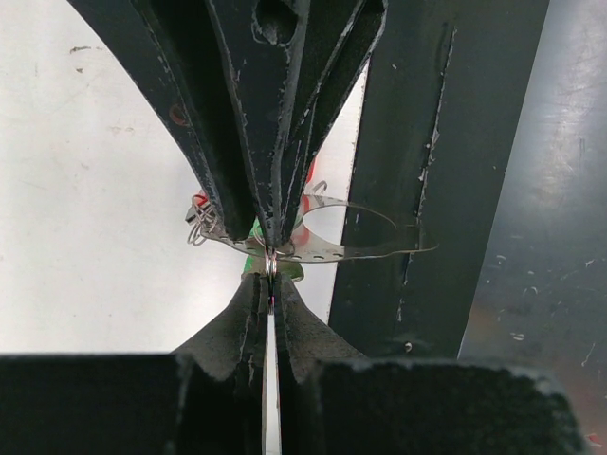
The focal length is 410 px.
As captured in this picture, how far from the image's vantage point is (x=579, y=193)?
36.7cm

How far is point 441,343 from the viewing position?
400mm

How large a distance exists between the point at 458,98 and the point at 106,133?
29.7cm

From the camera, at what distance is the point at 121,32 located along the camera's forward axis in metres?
0.08

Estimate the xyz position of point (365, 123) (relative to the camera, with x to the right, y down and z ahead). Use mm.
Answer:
(51, -86, 348)

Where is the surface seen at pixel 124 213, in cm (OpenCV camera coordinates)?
(-16.2, -1.3, 36.4)

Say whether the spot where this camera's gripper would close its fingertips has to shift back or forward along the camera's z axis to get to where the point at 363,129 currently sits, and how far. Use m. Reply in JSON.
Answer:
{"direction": "forward", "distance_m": 0.201}

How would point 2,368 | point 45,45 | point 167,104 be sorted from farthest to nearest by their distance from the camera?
point 45,45 > point 167,104 > point 2,368

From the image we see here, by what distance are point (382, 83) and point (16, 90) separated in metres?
0.31

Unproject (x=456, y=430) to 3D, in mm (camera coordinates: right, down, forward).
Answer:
(11, 15, 31)

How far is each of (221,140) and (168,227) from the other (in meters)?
0.28

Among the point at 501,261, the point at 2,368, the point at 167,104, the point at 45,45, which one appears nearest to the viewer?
the point at 2,368

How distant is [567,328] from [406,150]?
23.2 cm

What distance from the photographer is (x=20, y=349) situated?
39.8 cm

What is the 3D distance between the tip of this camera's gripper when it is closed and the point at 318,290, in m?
0.24

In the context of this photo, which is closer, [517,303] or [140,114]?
[140,114]

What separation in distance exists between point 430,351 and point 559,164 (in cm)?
20.1

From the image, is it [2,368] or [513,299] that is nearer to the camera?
[2,368]

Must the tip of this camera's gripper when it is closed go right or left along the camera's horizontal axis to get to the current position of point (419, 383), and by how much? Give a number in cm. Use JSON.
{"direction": "right", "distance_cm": 2.1}

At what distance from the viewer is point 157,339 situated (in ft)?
1.30

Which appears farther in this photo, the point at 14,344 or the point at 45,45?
the point at 14,344

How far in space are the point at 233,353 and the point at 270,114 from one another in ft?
0.17

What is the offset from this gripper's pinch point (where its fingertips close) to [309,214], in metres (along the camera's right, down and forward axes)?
(0.016, -0.031, 0.217)

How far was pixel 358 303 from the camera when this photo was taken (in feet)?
1.27

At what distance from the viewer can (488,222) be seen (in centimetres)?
37.2

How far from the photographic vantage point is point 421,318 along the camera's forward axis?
39.3 centimetres

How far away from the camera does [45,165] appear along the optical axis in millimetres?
350
